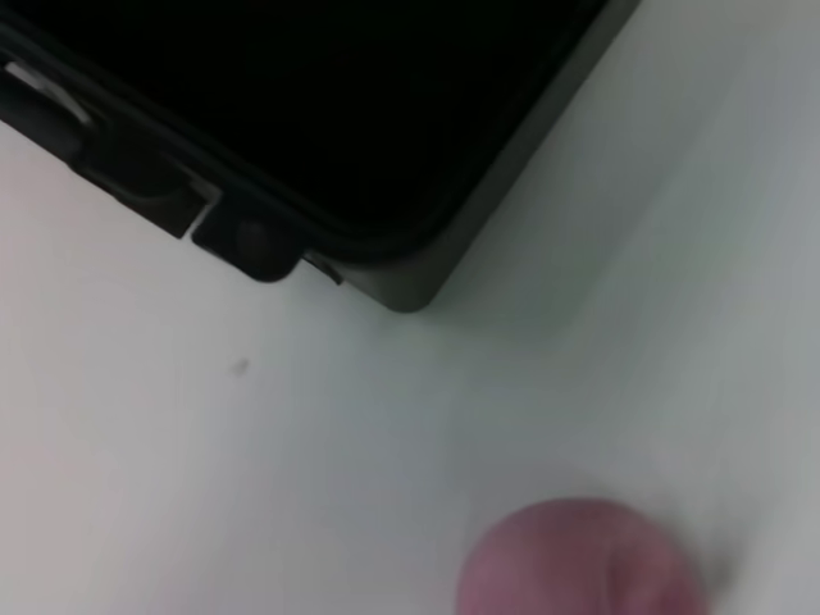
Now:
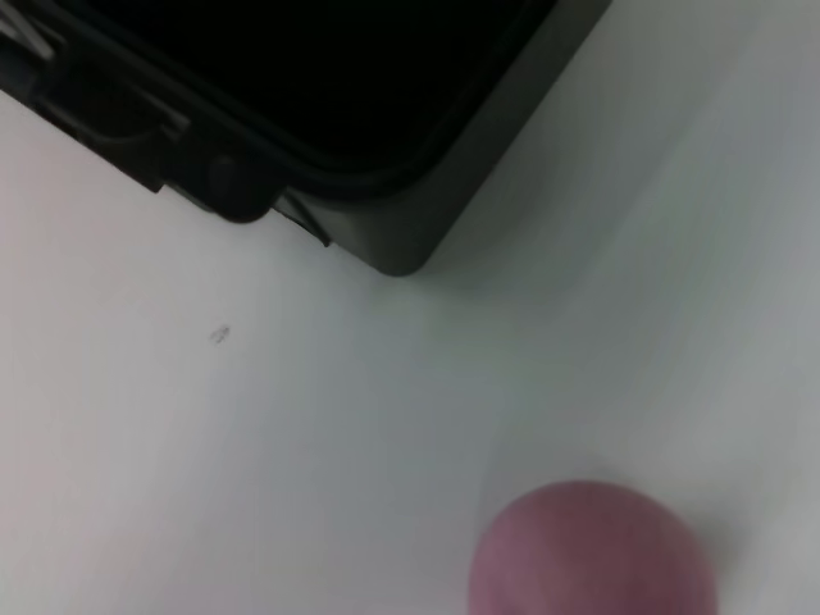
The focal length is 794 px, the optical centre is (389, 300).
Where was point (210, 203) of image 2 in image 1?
[240, 264]
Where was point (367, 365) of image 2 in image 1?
[378, 396]
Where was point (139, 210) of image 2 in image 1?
[160, 253]
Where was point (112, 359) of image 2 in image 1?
[137, 394]
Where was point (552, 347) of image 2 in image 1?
[552, 377]
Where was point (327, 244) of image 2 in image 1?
[339, 282]
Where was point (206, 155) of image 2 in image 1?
[236, 222]
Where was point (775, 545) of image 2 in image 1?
[765, 560]
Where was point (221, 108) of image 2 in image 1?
[248, 180]
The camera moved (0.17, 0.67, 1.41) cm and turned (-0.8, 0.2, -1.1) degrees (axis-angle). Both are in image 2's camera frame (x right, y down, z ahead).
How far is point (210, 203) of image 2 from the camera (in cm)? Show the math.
In image 1: (240, 264)
Lens distortion: small
Without the rotation = (240, 264) rotated by (0.8, -0.2, 1.1) degrees = (238, 250)
Shift in y = 250 - 203 = 47 px
Pixels from centre = 250 - 300 = -50 px
Depth = (focal length * move down - pixels from centre * move ahead) / shift = (794 * 0.67 - (-50) * 1.41) / 47 = (531.98 - (-70.5)) / 47 = 602.48 / 47 = 12.8 cm
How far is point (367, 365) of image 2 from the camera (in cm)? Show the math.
In image 1: (378, 396)
Lens distortion: small
Without the rotation = (378, 396) rotated by (0.8, -0.2, 1.1) degrees = (374, 385)
Shift in y = 385 - 365 = 20 px
Pixels from centre = 385 - 300 = 85 px
Depth = (focal length * move down - pixels from centre * move ahead) / shift = (794 * 0.67 - 85 * 1.41) / 20 = (531.98 - 119.85) / 20 = 412.13 / 20 = 20.6 cm
